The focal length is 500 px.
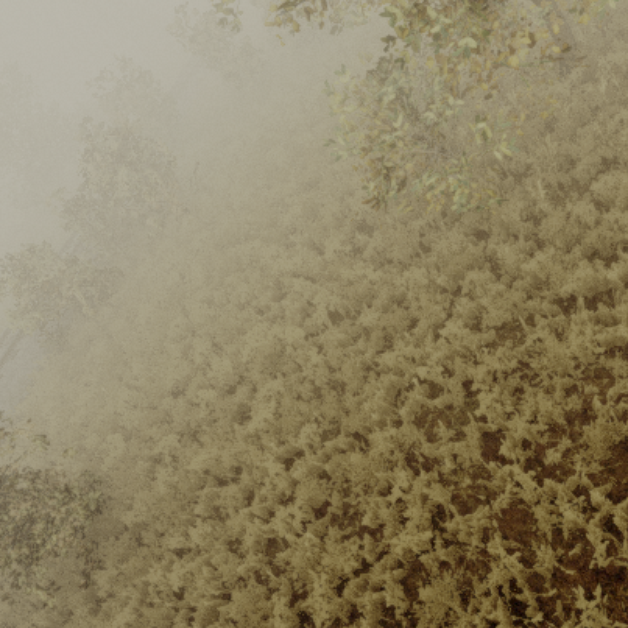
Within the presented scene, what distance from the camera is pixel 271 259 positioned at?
38.5 ft

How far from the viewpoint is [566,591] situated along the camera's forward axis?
5064 millimetres

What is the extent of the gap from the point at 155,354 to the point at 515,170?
9.59 meters

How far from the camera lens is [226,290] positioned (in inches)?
492

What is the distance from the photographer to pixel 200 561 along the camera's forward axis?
7909 millimetres

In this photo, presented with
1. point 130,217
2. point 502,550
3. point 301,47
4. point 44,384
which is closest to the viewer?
point 502,550

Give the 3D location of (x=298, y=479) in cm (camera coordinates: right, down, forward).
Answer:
(-22, 247, 768)

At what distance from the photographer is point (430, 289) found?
8.62m

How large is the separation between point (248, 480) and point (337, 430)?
1.66 m

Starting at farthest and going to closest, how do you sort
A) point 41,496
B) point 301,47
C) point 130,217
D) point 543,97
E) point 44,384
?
point 301,47, point 130,217, point 44,384, point 543,97, point 41,496

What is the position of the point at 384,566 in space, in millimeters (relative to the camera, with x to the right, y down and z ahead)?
(877, 3083, 6241)

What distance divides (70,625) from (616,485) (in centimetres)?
844

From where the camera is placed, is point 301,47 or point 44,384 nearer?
point 44,384

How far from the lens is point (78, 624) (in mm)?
8813

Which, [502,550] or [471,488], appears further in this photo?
[471,488]

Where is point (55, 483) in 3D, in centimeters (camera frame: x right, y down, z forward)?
(-428, 280, 869)

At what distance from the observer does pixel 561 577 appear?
16.9 ft

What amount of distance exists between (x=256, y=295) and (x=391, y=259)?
3.29m

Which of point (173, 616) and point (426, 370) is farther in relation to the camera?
point (173, 616)

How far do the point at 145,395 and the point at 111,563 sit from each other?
4.02m

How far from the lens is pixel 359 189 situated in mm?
10880

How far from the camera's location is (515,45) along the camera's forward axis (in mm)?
5082

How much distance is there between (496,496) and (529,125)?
6.60 metres
